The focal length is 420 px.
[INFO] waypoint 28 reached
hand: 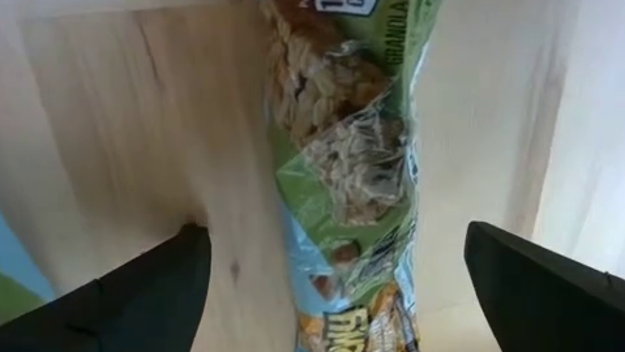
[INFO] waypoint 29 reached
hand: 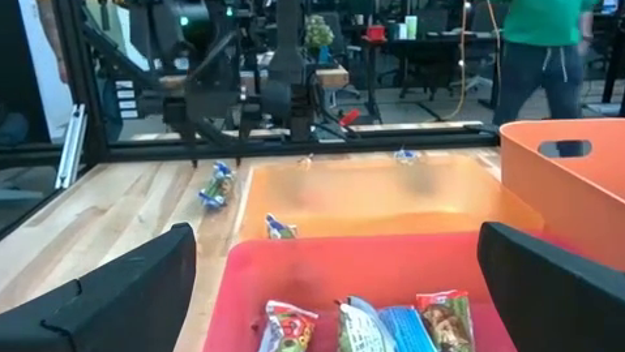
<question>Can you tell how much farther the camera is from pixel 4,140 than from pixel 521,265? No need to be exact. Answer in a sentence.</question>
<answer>Depth difference is 677 mm.</answer>
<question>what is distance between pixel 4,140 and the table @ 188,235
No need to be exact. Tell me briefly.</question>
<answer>roughly 858 mm</answer>
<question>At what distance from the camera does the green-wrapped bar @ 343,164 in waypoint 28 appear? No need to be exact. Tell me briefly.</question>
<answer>86 mm from the camera.</answer>
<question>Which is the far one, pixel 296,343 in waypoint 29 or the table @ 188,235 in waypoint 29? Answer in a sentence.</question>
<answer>Pixel 296,343 in waypoint 29 is the more distant one.</answer>
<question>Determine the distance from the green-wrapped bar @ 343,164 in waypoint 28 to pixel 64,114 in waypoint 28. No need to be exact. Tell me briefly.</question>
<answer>Roughly 59 mm in a straight line.</answer>
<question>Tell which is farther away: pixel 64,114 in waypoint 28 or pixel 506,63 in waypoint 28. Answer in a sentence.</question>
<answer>That would be pixel 506,63 in waypoint 28.</answer>
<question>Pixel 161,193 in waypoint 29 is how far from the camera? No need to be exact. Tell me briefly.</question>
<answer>604 mm or so.</answer>
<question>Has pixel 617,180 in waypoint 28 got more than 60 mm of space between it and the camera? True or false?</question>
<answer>true</answer>
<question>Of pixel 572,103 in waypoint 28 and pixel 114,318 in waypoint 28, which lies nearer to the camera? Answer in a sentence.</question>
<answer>Pixel 114,318 in waypoint 28 is the nearer one.</answer>
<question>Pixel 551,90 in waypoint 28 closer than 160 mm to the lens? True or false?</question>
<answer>true</answer>
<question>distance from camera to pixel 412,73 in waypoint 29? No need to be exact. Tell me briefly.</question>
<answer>3894 mm.</answer>
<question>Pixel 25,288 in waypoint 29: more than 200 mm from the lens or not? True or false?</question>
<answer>true</answer>
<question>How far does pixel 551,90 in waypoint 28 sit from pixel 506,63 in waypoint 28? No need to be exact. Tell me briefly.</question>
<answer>Just about 19 mm.</answer>
